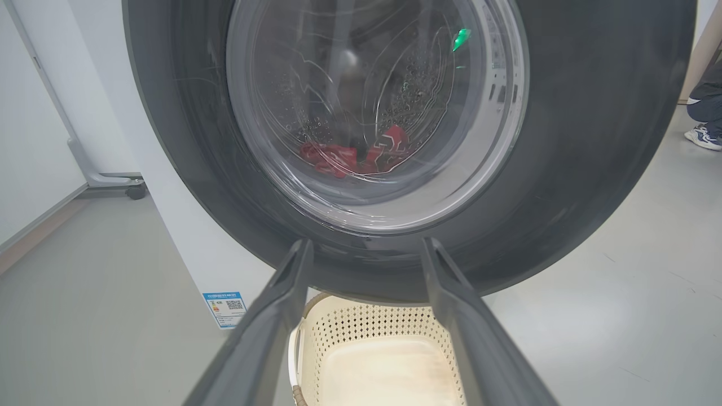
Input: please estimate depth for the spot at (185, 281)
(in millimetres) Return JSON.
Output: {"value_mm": 626}
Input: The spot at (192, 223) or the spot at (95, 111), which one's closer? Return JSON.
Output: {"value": "spot at (192, 223)"}
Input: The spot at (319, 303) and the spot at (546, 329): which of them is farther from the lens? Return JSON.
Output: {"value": "spot at (546, 329)"}
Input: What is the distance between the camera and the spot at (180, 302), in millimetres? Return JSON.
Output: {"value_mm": 584}
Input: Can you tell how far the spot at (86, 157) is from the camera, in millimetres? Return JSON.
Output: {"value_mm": 878}
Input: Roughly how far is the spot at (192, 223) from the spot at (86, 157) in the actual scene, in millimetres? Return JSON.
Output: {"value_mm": 858}
